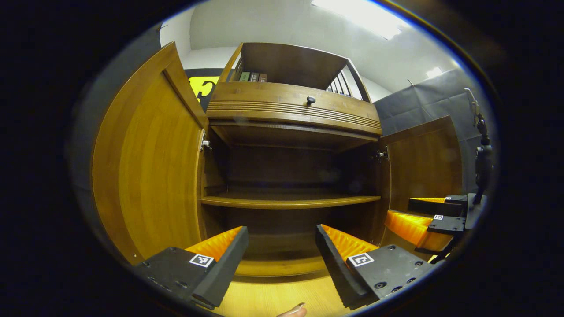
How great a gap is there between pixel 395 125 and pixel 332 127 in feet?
3.566

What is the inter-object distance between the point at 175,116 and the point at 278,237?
2.374 ft

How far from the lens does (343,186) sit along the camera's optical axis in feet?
2.147

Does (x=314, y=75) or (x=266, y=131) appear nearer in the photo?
(x=266, y=131)

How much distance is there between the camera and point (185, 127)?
0.632ft

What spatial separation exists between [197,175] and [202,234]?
163mm

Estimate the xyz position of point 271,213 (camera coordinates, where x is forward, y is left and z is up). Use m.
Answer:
(0.664, 0.044, -0.305)

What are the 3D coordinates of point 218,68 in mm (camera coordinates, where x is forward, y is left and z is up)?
(867, 528, 895)

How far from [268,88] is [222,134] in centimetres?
22.7

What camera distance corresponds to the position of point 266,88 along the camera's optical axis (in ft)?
1.222

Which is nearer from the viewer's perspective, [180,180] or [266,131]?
[180,180]

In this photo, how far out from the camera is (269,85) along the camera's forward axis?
378mm

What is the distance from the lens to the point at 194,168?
0.259 m

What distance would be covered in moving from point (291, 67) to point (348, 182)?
2.557ft

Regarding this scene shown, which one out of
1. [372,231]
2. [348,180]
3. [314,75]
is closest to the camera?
[372,231]

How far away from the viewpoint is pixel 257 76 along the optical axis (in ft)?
2.053

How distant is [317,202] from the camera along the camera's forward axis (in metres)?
0.346

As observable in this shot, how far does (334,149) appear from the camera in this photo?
0.652 meters

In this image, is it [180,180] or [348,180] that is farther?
[348,180]

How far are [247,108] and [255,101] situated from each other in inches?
1.37

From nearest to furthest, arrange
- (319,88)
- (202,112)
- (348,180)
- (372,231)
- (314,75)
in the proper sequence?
(202,112) < (372,231) < (348,180) < (314,75) < (319,88)

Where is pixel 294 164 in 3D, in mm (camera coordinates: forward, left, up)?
(695, -73, -25)

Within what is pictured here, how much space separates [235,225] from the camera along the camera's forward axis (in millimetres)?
629
